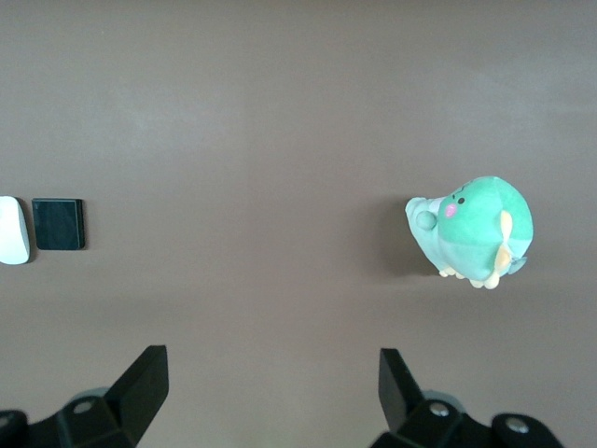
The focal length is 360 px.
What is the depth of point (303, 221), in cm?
58.7
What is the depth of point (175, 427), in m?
0.65
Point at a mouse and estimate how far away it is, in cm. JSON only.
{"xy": [10, 231], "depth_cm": 57.2}
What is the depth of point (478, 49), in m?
0.54
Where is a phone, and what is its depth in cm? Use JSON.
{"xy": [58, 224], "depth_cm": 58.1}
